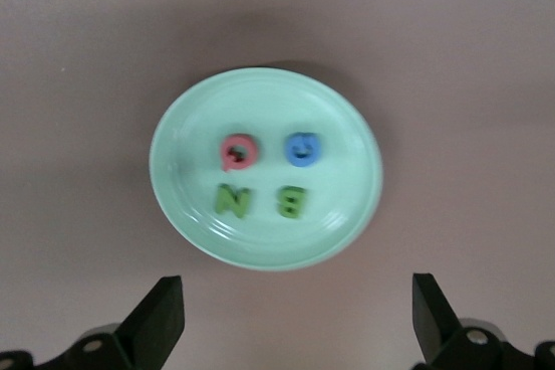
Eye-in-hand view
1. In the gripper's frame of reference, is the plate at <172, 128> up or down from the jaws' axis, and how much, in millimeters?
up by 50
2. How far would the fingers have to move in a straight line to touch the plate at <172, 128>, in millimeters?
210
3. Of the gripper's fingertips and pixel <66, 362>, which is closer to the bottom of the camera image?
pixel <66, 362>
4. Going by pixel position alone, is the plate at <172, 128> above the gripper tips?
yes
